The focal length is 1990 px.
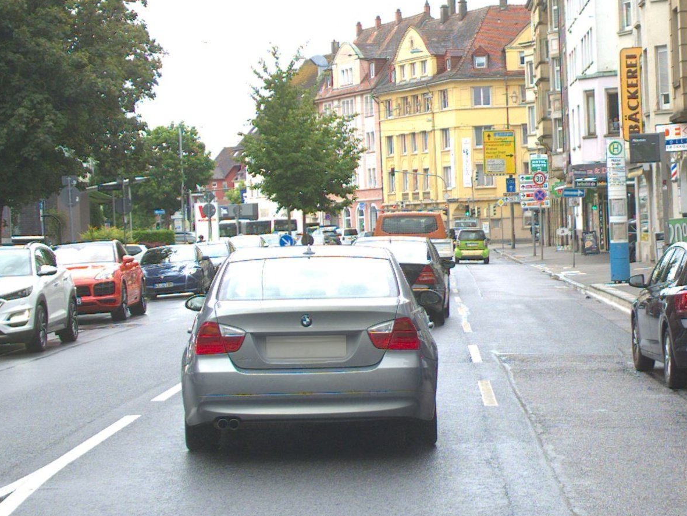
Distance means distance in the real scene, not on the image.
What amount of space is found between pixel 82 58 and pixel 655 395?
135ft

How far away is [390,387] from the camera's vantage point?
12.6 m

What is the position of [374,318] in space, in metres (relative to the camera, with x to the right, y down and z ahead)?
(0.20, 0.38, 12.70)

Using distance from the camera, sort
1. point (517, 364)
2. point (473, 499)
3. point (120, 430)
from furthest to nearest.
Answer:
point (517, 364), point (120, 430), point (473, 499)

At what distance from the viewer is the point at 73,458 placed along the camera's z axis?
13937 millimetres

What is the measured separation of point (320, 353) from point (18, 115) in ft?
152

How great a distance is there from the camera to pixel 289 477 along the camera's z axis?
1252 cm

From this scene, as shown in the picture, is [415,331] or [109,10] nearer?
[415,331]

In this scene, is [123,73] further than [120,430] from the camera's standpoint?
Yes

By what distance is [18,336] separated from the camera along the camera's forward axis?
2867 cm

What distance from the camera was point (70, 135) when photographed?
187 ft

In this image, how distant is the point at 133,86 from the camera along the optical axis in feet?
188

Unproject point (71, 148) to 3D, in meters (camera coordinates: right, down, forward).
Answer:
(-8.29, -3.31, 61.00)

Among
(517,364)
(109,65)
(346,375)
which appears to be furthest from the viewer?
(109,65)

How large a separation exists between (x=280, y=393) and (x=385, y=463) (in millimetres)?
912

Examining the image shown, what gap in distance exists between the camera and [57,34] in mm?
58189

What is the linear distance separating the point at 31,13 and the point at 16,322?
30857 mm

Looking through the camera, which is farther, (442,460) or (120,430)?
(120,430)

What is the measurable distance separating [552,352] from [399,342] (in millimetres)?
11879

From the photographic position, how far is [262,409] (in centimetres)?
1263

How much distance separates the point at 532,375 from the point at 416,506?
9290 mm

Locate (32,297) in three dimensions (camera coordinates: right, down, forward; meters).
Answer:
(-4.46, 0.56, 28.76)

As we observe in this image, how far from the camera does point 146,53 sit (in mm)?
62037
